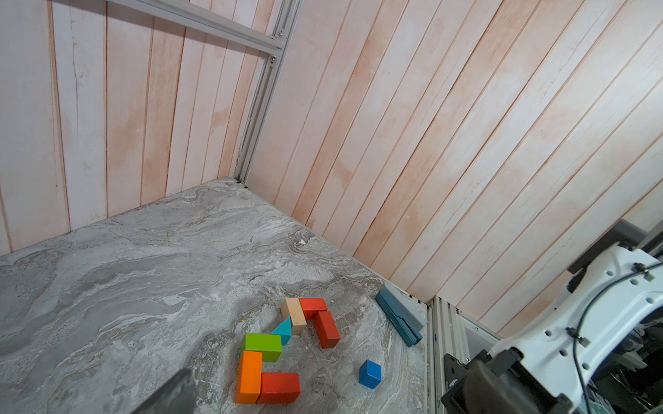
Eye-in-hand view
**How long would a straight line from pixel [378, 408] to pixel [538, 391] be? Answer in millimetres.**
about 292 millimetres

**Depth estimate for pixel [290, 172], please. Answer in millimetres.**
about 868 millimetres

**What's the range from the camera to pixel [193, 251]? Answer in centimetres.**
about 55.5 centimetres

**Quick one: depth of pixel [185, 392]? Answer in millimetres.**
about 84 millimetres

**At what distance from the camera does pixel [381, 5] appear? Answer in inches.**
about 26.5 inches

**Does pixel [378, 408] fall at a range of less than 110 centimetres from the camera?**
yes

